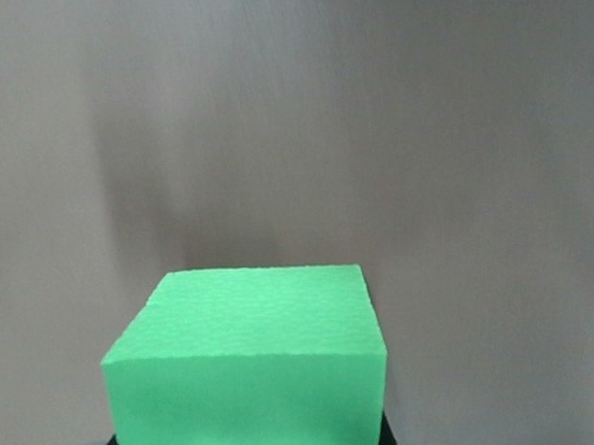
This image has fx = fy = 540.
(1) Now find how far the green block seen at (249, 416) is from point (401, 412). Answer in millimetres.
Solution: ~101mm
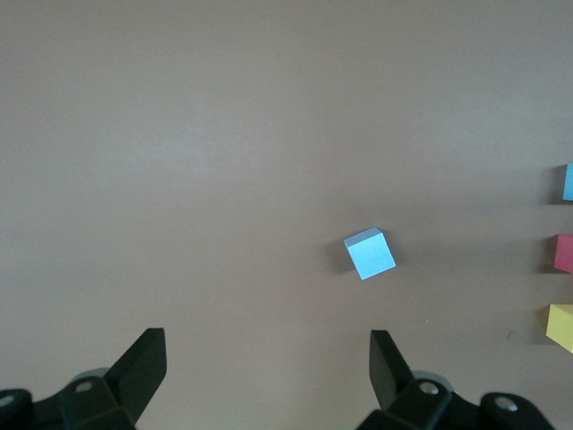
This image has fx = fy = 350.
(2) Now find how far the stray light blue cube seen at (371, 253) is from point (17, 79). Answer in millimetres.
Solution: ~681mm
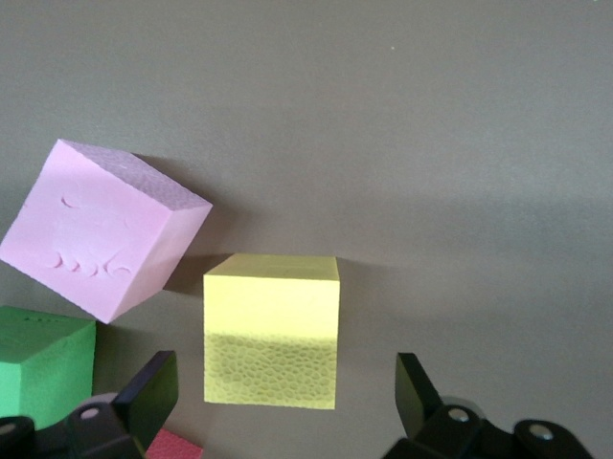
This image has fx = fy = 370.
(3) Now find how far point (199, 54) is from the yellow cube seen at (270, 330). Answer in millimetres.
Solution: ~161mm
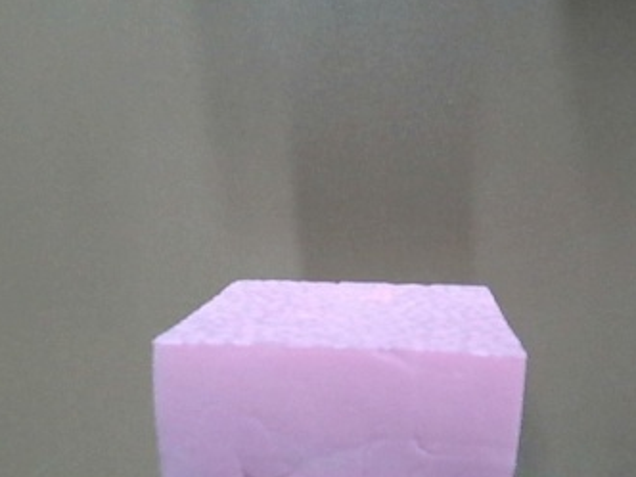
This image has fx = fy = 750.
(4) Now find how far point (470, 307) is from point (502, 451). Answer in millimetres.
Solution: ~41mm
